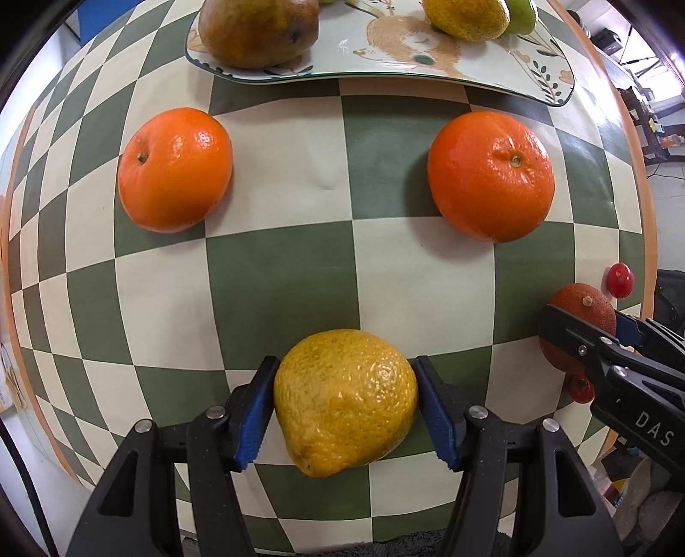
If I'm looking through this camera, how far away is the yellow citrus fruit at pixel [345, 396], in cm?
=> That's 8.0 centimetres.
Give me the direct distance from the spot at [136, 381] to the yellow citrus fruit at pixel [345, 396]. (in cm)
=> Roughly 16.3 centimetres in a straight line.
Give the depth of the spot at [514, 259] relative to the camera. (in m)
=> That's 0.132 metres.
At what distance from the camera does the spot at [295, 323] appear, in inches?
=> Its depth is about 5.2 inches.
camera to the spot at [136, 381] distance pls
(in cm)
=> That's 13.6 centimetres.
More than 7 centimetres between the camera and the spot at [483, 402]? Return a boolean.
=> True
